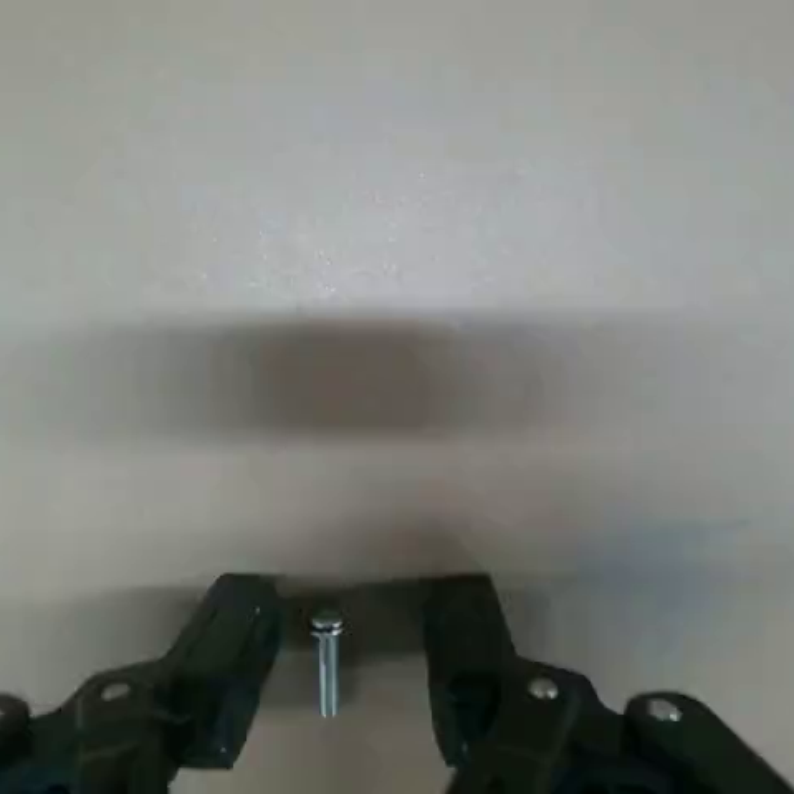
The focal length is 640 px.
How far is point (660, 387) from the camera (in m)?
0.15
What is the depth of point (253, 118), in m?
0.14
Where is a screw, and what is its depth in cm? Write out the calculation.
Pixel: (328, 624)
Endpoints: (327, 609), (327, 717)
Size in pixels = 717 - 609 = 108 px
Physical size: about 2.8 cm
Distance = focal length * physical size / size in pixels = 640 * 2.8 / 108 = 16.6 cm
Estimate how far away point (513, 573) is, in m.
0.16
